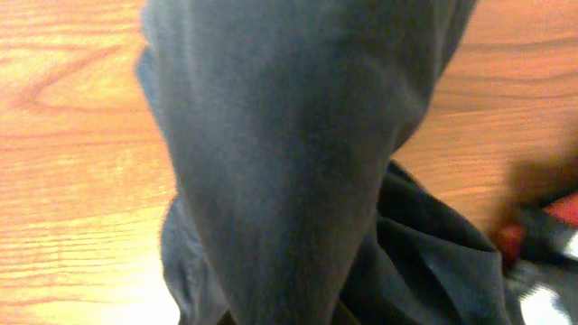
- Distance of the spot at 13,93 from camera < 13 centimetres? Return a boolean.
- false
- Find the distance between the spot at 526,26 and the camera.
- That's 25.9 centimetres.
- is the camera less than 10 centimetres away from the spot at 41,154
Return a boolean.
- false
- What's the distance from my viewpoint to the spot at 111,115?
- 27.8 centimetres.
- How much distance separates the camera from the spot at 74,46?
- Depth: 28.0 centimetres.
